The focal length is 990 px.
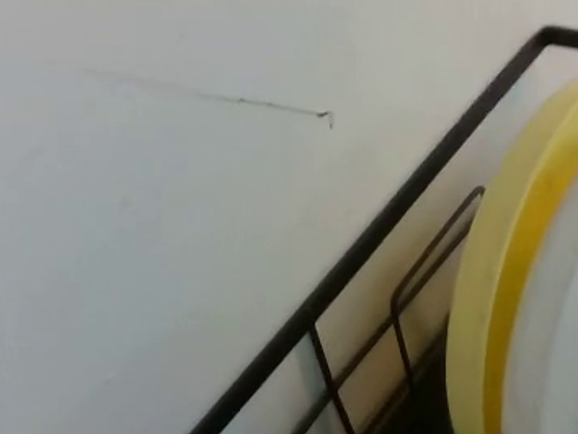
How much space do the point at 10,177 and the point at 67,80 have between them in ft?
0.111

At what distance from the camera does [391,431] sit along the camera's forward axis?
50.9 cm

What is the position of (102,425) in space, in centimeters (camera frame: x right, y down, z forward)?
(-6.6, 7.4, 34.5)

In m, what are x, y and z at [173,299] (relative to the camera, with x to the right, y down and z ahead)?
(-0.042, 0.030, 0.358)

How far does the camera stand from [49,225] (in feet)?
1.003

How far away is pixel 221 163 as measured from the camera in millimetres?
358

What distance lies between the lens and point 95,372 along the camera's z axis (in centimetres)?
33.6

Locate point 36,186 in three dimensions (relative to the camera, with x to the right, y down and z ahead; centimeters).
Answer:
(-7.6, -0.9, 29.9)

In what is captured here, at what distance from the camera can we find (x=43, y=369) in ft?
1.042

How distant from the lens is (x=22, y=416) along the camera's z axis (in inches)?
12.42

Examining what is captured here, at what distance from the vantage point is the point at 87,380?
334 mm

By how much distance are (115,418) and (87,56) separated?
129mm

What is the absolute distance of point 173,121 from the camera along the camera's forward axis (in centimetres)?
33.6

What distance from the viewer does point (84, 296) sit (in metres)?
0.323

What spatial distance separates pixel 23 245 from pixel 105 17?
0.073 meters

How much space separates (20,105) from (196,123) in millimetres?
72
